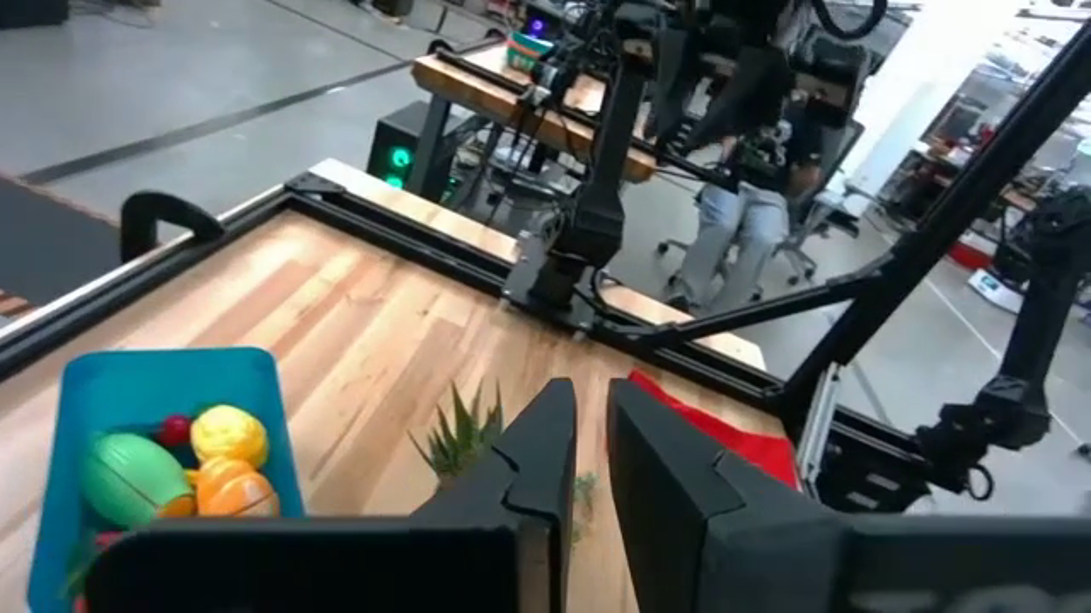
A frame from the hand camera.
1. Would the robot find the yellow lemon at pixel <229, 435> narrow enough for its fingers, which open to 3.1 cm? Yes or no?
No.
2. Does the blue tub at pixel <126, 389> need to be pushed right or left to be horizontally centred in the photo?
Right.
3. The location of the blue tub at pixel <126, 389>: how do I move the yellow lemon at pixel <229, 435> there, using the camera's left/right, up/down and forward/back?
Left 7.9 cm, up 3.1 cm, forward 0.9 cm.
